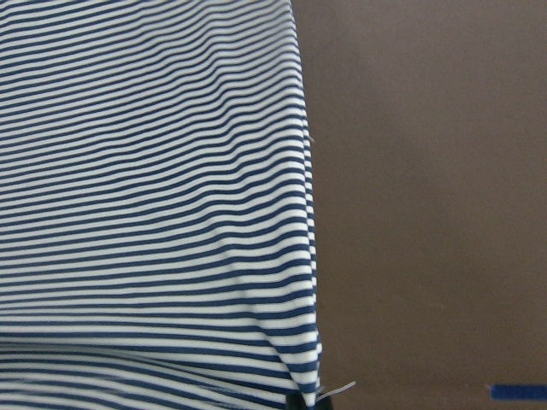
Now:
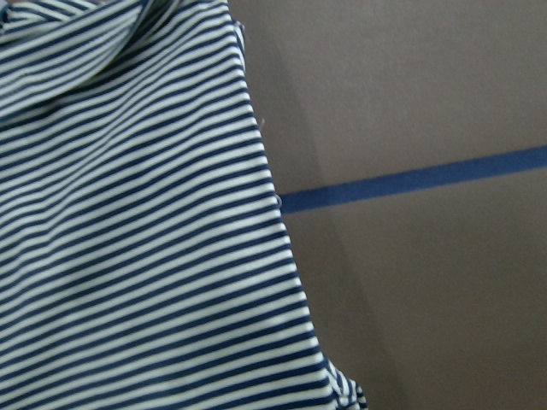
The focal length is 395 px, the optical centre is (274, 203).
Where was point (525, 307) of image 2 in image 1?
out of view
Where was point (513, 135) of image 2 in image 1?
out of view
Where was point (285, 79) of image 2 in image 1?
out of view
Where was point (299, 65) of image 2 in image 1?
out of view
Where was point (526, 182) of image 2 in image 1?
out of view
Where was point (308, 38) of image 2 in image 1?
out of view
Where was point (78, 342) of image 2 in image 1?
out of view
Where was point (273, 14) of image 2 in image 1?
out of view
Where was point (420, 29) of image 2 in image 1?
out of view
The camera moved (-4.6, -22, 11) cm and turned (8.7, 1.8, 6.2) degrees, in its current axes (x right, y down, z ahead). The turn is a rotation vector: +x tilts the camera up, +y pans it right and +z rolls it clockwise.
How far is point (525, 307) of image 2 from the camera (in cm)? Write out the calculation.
In image 1: out of view, so can't triangulate
Depth by eye ~ 17.4 cm
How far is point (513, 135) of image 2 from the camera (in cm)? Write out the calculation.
In image 1: out of view, so can't triangulate
Depth by eye ~ 18.4 cm
